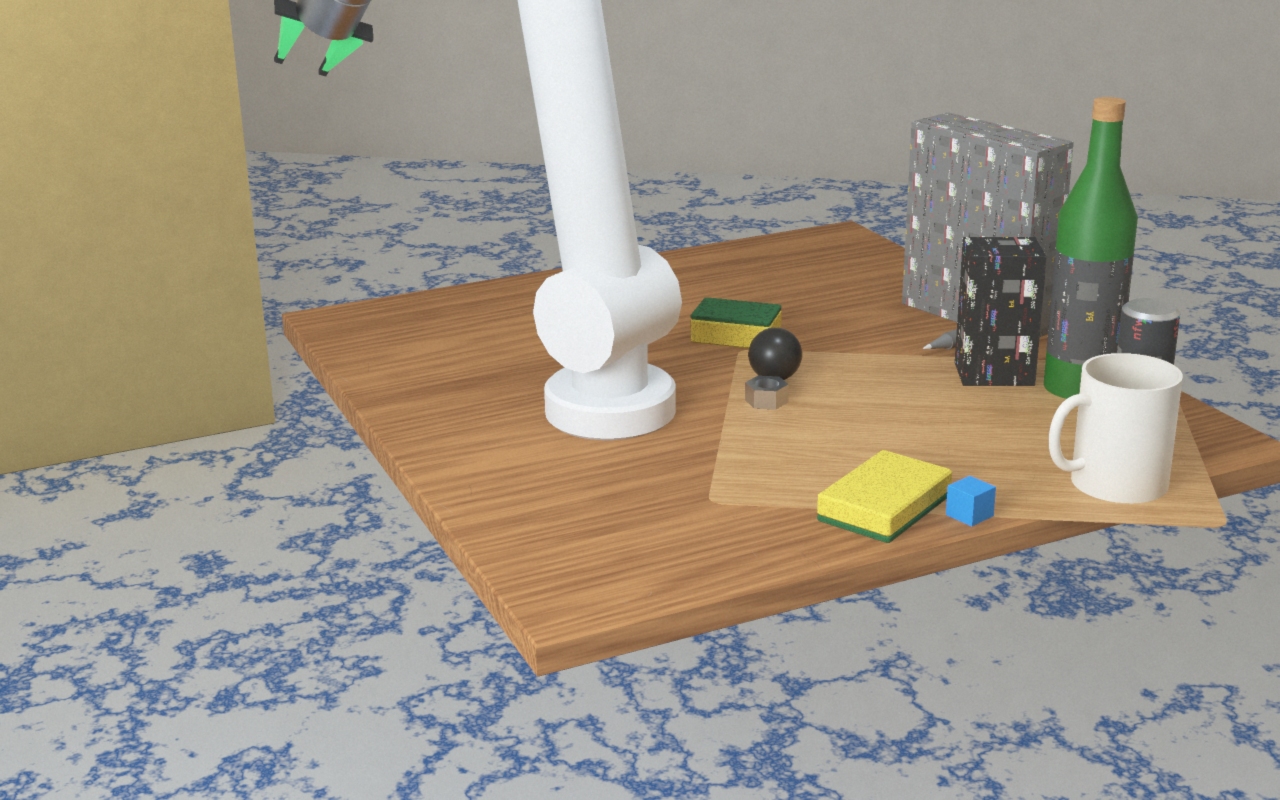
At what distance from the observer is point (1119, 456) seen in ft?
4.870

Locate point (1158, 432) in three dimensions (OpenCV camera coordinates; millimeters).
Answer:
(457, 29, 1476)

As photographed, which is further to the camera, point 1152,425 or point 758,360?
point 758,360

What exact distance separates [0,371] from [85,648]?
0.774 metres

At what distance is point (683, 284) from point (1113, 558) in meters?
1.295

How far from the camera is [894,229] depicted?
185.56 inches

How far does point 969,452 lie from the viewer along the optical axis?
1.600 m

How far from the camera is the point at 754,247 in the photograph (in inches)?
85.42

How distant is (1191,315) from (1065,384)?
253.6cm

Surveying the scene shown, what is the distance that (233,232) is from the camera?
11.054 ft

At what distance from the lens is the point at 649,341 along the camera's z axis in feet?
5.437

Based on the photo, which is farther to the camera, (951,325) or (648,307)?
(951,325)

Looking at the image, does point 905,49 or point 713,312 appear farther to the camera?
point 905,49

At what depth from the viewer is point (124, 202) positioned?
3.256 metres

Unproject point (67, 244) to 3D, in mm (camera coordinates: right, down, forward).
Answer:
(-1107, -301, 3239)

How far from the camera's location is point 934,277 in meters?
1.922

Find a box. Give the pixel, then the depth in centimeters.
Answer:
(977, 200), 184.2 centimeters

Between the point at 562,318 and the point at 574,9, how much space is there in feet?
0.956

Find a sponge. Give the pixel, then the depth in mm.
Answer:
(884, 496), 1461 mm
